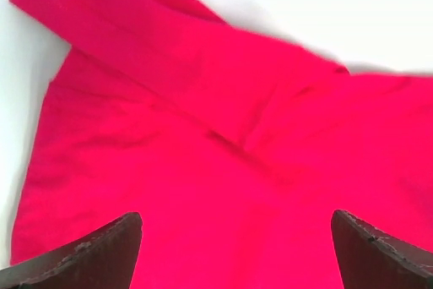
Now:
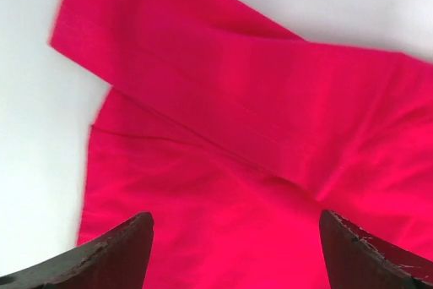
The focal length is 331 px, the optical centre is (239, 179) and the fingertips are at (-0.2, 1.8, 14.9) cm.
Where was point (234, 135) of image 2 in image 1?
[180, 95]
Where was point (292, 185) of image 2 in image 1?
[224, 139]
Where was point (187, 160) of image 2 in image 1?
[137, 117]
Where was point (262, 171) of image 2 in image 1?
[202, 126]
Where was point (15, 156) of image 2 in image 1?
out of view
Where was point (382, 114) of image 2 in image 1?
[287, 88]
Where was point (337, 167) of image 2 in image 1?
[258, 127]
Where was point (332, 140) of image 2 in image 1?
[255, 105]
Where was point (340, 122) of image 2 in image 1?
[260, 92]
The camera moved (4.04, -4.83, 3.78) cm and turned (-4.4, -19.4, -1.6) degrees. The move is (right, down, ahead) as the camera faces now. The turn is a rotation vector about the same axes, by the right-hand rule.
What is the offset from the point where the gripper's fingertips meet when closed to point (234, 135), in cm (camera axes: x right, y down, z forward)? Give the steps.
In image 1: (180, 95)
Lens distortion: small
Corrected for the turn = (180, 95) rotated by (4.4, 19.4, 1.6) degrees = (296, 67)
Parallax in y = 67 - 135 = -68 px
Pixels from centre = 67 - 179 = -112 px
Depth = (focal length * move down - pixels from centre * move ahead) / parallax = (331 * (-4.83) - (-112) * 3.78) / (-68) = (-1598.73 - (-423.36)) / (-68) = -1175.37 / (-68) = 17.3 cm
Right of the camera = (x - centre x) * depth / focal length = (234 - 239) * 17.3 / 331 = -0.3 cm
Down from the camera = (y - centre y) * depth / focal length = (135 - 179) * 17.3 / 331 = -2.3 cm
Offset = (right, down, depth) - fingertips = (-0.3, -2.3, 17.3) - (-0.2, 1.8, 14.9) = (-0.1, -4.1, 2.4) cm
Would closing now pinch that exact spot? no
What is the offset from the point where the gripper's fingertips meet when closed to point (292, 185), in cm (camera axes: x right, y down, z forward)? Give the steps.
In image 1: (224, 139)
Lens distortion: small
Corrected for the turn = (224, 139) rotated by (4.4, 19.4, 1.6) degrees = (341, 112)
Parallax in y = 112 - 185 = -73 px
Pixels from centre = 112 - 179 = -67 px
Depth = (focal length * move down - pixels from centre * move ahead) / parallax = (331 * (-4.83) - (-67) * 3.78) / (-73) = (-1598.73 - (-253.26)) / (-73) = -1345.47 / (-73) = 18.4 cm
Right of the camera = (x - centre x) * depth / focal length = (292 - 239) * 18.4 / 331 = 2.9 cm
Down from the camera = (y - centre y) * depth / focal length = (185 - 179) * 18.4 / 331 = 0.3 cm
Offset = (right, down, depth) - fingertips = (2.9, 0.3, 18.4) - (-0.2, 1.8, 14.9) = (3.1, -1.5, 3.5) cm
Would closing now pinch that exact spot? no
